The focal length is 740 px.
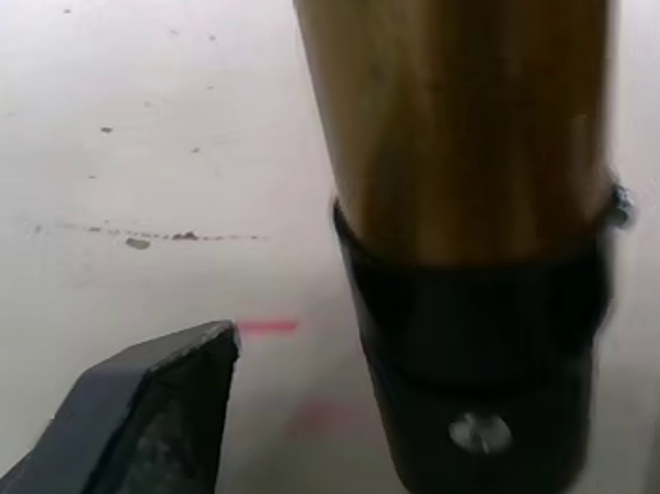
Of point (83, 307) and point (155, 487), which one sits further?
point (83, 307)

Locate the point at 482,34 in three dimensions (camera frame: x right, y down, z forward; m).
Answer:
(0.012, -0.016, 0.057)

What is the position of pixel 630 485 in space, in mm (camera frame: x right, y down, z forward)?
(40, 32, 94)

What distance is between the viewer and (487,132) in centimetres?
6.1

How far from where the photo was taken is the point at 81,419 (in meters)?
0.068

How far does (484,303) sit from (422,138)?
1.8 cm

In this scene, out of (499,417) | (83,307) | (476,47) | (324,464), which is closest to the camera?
(476,47)

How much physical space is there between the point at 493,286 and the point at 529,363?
0.011m

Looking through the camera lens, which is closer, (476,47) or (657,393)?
(476,47)

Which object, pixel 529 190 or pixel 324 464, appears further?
pixel 324 464

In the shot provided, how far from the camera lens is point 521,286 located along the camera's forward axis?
0.069 meters

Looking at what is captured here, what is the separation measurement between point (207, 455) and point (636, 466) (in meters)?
0.056

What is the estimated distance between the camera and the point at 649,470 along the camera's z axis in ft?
0.312

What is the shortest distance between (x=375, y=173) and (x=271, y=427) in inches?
2.01

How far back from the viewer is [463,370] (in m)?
0.075

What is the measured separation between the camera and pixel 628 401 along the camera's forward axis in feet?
0.338

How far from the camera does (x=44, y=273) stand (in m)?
0.134

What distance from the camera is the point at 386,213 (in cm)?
6.8

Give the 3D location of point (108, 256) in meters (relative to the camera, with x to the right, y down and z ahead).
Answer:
(-0.038, 0.002, 0.135)

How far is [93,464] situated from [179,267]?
0.070 metres

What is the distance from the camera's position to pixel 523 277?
0.225ft

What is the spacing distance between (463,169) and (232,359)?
0.150ft

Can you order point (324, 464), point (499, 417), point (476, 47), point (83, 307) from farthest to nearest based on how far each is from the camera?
point (83, 307) → point (324, 464) → point (499, 417) → point (476, 47)
